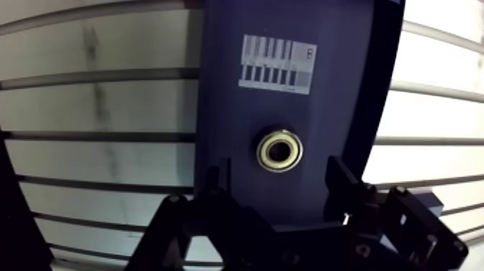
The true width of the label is 36 millimetres.
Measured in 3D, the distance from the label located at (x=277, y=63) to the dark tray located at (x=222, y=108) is 49 millimetres.
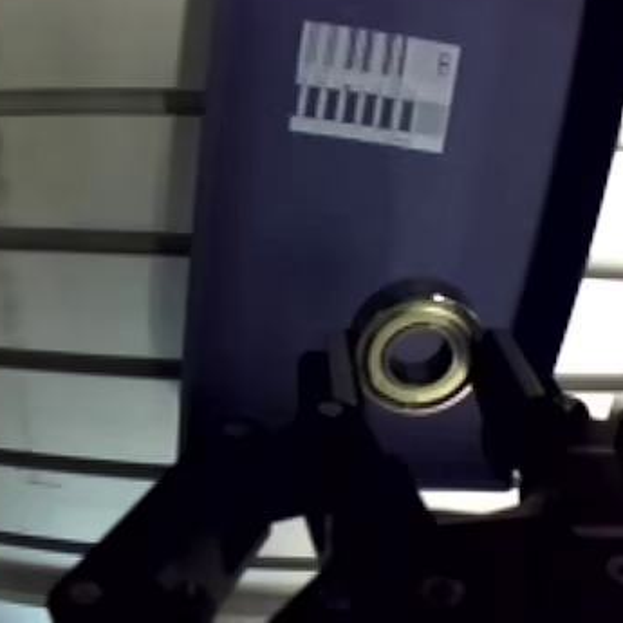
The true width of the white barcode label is 50 millimetres.
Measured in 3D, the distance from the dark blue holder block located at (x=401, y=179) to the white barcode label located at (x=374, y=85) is 32 millimetres.
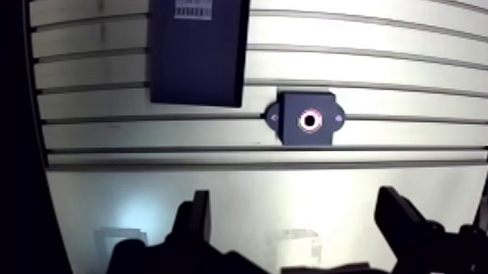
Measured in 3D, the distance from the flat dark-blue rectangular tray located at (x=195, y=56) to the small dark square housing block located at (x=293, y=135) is 176 millimetres.
